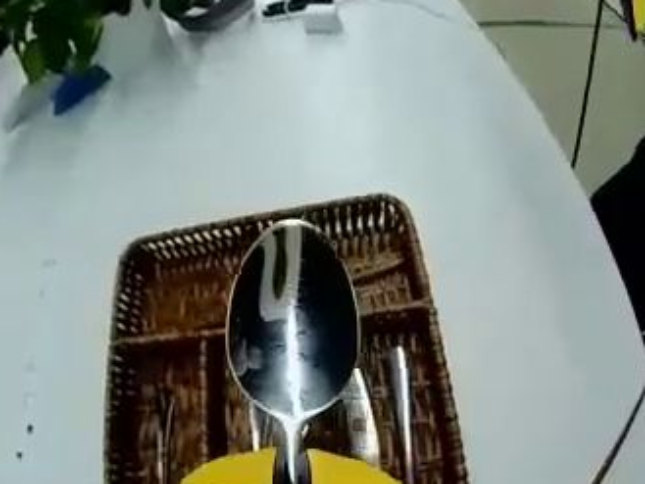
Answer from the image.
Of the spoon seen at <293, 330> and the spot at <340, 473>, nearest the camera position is the spot at <340, 473>.
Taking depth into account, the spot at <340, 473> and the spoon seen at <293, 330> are 0.046 meters apart.
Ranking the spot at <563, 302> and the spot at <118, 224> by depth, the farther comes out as the spot at <118, 224>.
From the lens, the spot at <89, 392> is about 0.328 meters away.
